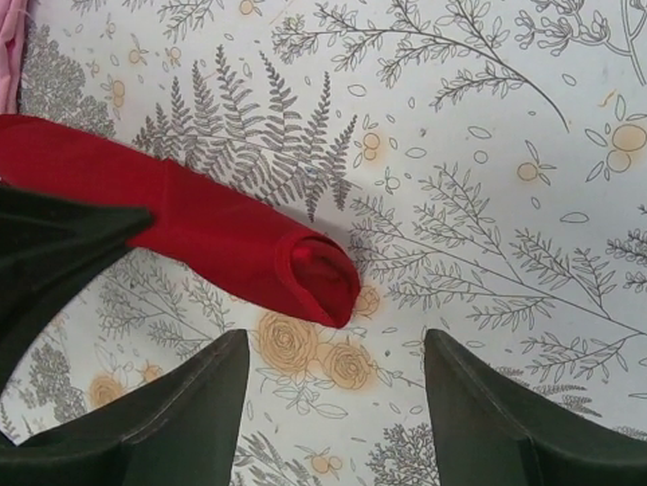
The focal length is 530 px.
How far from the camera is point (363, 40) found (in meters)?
0.269

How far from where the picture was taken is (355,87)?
27.4 cm

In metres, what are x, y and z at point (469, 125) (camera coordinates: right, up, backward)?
(0.068, 0.055, -0.249)

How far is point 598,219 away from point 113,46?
1.002 feet

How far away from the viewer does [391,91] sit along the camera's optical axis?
265 millimetres

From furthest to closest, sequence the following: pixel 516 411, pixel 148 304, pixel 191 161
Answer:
pixel 148 304 > pixel 191 161 > pixel 516 411

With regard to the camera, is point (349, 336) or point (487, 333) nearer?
point (487, 333)

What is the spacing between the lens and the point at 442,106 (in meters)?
0.254

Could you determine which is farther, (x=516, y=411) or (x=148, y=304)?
(x=148, y=304)

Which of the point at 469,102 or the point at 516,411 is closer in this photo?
the point at 516,411

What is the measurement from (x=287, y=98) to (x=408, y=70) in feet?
0.227

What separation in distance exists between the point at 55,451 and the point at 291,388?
0.258m

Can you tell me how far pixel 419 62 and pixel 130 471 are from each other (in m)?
0.234

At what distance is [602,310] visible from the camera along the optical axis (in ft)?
0.751

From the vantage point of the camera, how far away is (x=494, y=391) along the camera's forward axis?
0.313ft

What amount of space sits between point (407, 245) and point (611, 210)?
94 millimetres

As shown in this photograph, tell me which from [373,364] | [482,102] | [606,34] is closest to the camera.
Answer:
[606,34]

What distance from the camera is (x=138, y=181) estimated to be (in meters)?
0.303

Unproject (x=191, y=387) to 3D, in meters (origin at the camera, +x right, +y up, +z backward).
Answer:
(-0.025, -0.027, -0.098)

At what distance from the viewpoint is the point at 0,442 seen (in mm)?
466

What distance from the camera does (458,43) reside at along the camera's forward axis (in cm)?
24.7

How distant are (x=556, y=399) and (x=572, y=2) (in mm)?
177

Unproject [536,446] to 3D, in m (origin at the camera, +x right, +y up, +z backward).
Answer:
(0.029, -0.027, -0.068)
